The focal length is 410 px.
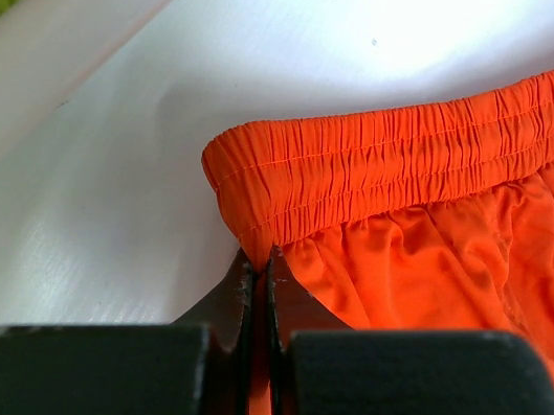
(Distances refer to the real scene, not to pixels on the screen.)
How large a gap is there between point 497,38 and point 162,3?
0.183 m

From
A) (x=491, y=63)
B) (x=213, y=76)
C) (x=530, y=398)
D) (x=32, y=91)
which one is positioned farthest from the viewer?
(x=491, y=63)

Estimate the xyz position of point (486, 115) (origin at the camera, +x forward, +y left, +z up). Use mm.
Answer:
(198, -100, 44)

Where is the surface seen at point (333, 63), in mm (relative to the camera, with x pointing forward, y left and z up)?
(194, -27, 68)

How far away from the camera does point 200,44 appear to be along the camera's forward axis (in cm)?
17.1

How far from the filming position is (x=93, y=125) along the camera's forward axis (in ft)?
0.521

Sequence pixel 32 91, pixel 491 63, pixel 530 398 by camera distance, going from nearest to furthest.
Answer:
1. pixel 530 398
2. pixel 32 91
3. pixel 491 63

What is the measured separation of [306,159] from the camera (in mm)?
168

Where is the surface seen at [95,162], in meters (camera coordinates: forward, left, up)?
(0.160, 0.072, 0.018)

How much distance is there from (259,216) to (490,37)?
6.99 inches

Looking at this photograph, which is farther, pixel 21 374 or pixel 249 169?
pixel 249 169

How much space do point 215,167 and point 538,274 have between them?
176 millimetres

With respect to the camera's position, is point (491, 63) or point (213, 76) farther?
point (491, 63)

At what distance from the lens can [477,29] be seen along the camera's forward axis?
0.738 ft

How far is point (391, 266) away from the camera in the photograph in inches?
7.35

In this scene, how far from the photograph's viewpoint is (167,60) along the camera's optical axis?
167 millimetres

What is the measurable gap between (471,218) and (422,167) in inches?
1.41

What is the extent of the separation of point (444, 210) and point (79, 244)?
6.42 inches

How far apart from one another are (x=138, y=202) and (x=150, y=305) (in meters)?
0.045

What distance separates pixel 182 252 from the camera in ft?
0.578

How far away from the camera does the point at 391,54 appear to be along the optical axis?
206 mm

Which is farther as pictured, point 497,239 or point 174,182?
point 497,239

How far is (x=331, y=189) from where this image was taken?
6.78 inches
